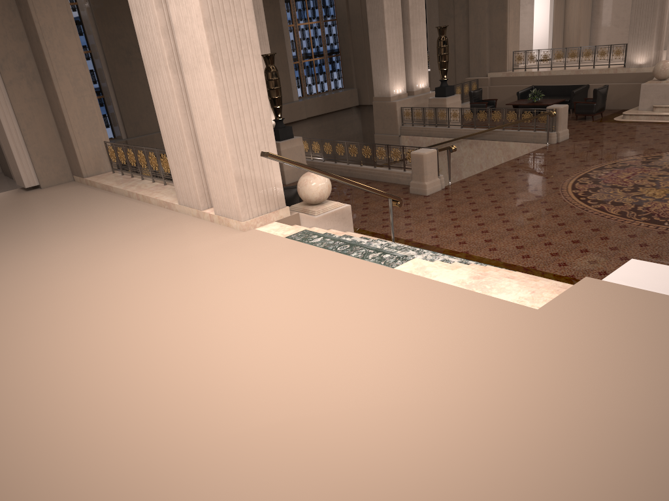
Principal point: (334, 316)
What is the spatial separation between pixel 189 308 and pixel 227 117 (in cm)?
266

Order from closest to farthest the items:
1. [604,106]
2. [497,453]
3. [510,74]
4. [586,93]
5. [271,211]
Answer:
[497,453] → [271,211] → [604,106] → [586,93] → [510,74]

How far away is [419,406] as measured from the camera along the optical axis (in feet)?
11.9

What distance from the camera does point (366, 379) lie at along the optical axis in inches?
156

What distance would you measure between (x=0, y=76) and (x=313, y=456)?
35.5 ft

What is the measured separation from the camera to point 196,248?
275 inches

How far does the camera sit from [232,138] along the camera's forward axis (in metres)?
6.89

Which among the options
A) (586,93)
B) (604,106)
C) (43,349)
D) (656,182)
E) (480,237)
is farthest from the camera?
(586,93)

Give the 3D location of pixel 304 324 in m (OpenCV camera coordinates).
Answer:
(-0.25, 0.07, 4.82)

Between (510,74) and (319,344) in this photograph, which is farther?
(510,74)

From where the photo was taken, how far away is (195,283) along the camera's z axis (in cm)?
596

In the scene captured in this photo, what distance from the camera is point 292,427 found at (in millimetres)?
3588

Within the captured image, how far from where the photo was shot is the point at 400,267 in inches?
223

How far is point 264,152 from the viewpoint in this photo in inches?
258

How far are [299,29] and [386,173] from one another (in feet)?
44.3

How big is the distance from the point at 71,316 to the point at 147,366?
1.57 metres

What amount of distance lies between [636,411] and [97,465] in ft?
10.5

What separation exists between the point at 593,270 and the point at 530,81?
13498 millimetres

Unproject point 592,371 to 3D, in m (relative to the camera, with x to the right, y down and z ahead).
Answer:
(1.67, 0.36, 3.73)

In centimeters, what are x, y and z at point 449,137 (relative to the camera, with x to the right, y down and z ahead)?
(321, -499, 1600)

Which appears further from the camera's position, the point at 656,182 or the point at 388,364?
the point at 656,182

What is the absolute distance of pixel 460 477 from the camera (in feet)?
9.94

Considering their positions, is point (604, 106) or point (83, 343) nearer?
point (83, 343)
